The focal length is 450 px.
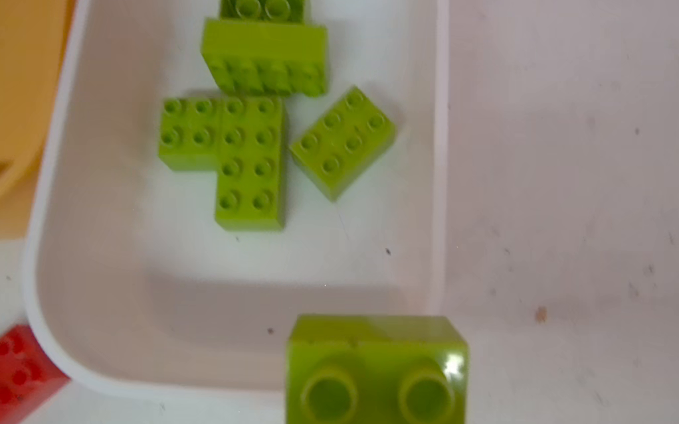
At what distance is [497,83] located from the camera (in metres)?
0.263

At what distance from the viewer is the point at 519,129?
0.835ft

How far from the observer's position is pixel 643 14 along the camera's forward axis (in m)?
0.272

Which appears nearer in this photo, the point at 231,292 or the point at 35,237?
the point at 35,237

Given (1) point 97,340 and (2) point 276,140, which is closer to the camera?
(1) point 97,340

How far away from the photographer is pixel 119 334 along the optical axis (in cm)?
20.4

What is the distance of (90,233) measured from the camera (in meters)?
0.207

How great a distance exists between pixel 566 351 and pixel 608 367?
2.2cm

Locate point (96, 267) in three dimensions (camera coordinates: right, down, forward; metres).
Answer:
(-0.110, 0.024, 0.208)

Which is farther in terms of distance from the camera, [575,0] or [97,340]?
[575,0]

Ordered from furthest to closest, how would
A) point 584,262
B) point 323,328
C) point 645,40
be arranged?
point 645,40
point 584,262
point 323,328

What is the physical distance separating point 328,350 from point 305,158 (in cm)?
16.4

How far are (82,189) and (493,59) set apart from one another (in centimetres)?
22.7

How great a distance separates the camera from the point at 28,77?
27.5 cm

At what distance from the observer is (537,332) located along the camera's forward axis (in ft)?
0.733

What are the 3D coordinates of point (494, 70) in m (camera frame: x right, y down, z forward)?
(0.092, -0.078, 0.266)

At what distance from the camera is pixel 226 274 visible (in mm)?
237

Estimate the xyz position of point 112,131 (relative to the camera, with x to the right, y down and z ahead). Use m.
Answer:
(-0.107, -0.035, 0.222)

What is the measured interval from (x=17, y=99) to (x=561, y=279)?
319 millimetres

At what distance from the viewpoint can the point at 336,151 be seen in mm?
231

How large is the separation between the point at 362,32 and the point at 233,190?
0.120 m

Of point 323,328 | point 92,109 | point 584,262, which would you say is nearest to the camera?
point 323,328

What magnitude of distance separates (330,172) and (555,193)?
126mm
